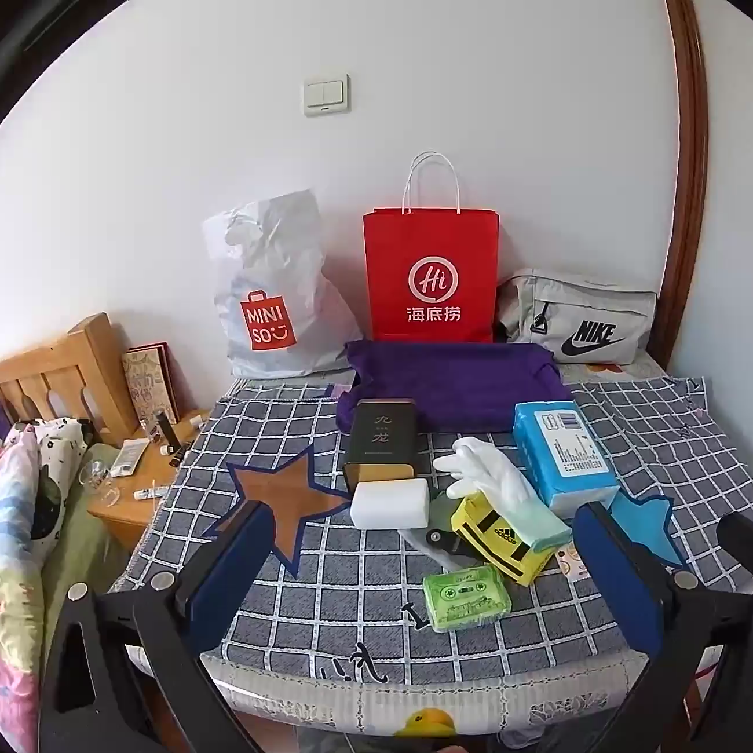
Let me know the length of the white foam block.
Estimated 8.5 centimetres.
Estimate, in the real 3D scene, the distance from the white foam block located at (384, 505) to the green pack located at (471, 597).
It's about 13.2 centimetres.
